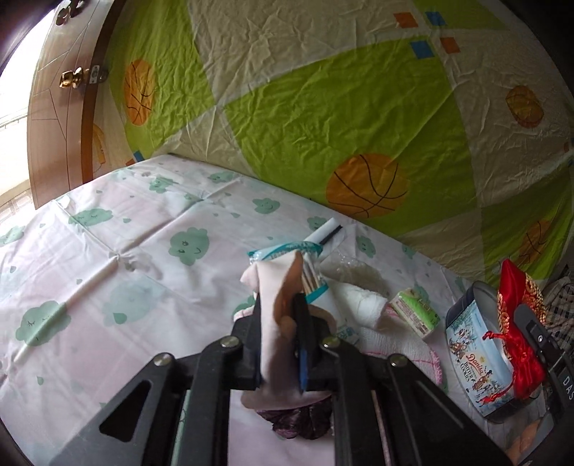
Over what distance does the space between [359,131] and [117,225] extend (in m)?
0.383

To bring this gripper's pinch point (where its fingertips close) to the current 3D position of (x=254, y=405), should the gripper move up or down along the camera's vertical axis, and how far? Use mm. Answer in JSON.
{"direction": "down", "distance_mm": 37}

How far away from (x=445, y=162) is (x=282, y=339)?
409mm

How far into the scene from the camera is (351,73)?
0.262m

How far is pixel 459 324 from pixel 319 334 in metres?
0.277

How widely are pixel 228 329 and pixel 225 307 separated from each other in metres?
0.024

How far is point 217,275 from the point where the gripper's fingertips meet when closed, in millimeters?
103

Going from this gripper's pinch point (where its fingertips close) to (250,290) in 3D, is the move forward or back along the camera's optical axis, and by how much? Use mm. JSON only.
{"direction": "forward", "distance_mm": 81}

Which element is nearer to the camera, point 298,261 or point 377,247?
point 298,261

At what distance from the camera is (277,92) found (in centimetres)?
30.9

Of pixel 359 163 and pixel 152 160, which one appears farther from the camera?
pixel 152 160

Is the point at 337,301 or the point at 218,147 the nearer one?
the point at 337,301

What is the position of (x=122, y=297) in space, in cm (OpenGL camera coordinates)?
(-13.9, -4.6, -15.1)

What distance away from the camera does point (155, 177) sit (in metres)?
0.334

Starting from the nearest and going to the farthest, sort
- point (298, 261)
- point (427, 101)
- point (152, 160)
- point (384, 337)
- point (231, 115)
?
point (298, 261) < point (384, 337) < point (427, 101) < point (231, 115) < point (152, 160)

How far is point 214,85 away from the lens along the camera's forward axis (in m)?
0.317

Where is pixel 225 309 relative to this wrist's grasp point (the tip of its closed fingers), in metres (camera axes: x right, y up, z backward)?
(-0.048, -0.022, -0.053)

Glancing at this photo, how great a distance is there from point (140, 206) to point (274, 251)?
21.3 cm

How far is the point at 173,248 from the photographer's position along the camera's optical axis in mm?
219

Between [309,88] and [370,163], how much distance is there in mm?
166

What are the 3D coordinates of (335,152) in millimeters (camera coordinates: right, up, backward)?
(94, 161, -347)

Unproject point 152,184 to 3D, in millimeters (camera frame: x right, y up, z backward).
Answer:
(-215, 103, -314)

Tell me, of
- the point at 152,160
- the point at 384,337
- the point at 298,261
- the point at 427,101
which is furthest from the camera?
the point at 152,160

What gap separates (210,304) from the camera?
18.3 centimetres

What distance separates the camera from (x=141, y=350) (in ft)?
0.411

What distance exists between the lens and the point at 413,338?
0.182 m

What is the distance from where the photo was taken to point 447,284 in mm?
360
